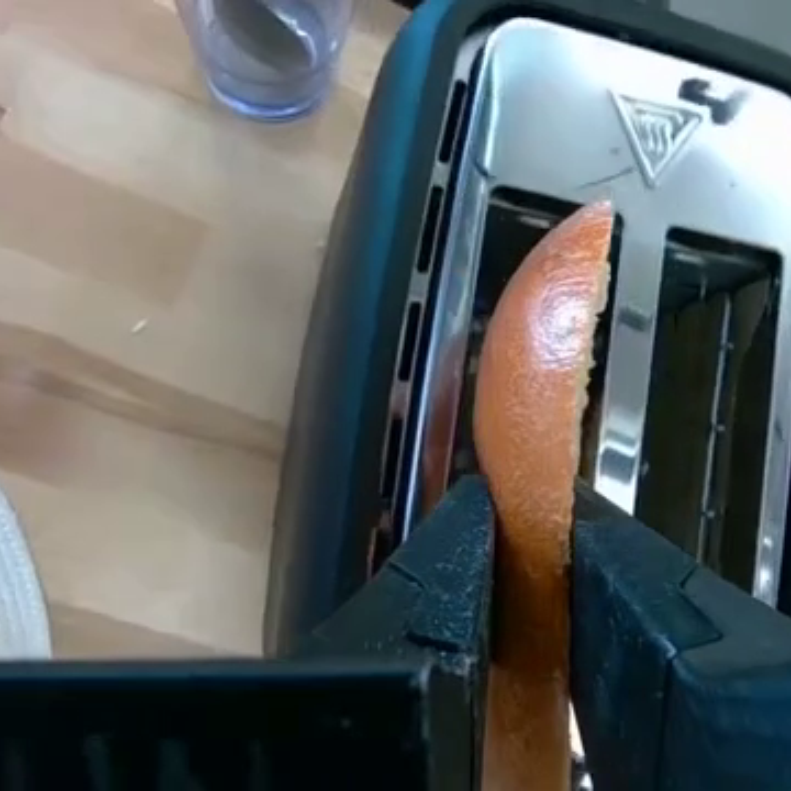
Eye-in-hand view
<question>How far do I need to slide sideways to line up with the toaster at [554, 106]?</question>
<answer>About 1.1 cm to the right.</answer>
<question>How far off are the gripper fingertips from the brown bagel at [537, 354]?</question>
<answer>2.6 cm away.</answer>
<question>wrist view, fingers at the toaster at [554, 106], up or down?</question>
<answer>Up, as the camera sees it.</answer>
<question>If I'm looking through this camera, how far away is the toaster at [554, 106]?</question>
<answer>Approximately 17.4 cm.</answer>
